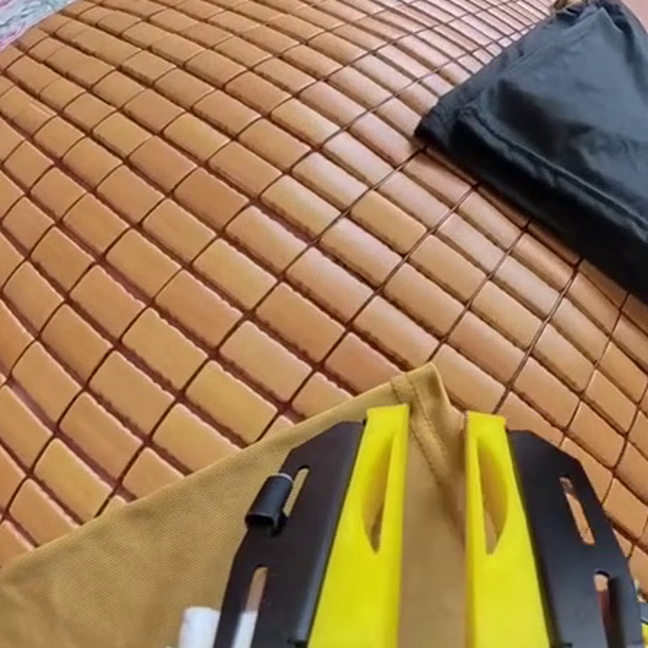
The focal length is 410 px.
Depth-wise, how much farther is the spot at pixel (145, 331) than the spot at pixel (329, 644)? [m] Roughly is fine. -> 0.12
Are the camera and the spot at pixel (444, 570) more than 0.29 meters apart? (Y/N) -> N
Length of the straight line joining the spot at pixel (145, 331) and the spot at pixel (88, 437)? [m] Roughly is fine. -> 0.05
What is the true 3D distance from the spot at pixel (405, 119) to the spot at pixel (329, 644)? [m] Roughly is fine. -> 0.25
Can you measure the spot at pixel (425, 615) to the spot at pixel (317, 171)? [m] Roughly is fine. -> 0.21
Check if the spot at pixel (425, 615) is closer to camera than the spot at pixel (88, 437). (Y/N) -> Y
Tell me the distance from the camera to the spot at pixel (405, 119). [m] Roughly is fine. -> 0.23
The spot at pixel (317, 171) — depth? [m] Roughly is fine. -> 0.21
